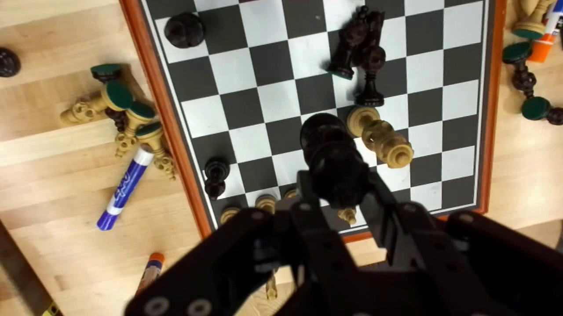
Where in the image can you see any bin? I don't see the bin anywhere in the frame.
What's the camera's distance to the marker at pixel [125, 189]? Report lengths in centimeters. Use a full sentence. Along the camera's viewing axis, the marker at pixel [125, 189] is 35.8 cm out.
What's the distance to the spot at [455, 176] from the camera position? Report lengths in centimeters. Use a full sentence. The image puts the spot at [455, 176] at a depth of 39.8 cm.
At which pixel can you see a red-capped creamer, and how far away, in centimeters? I can't find the red-capped creamer in this picture.
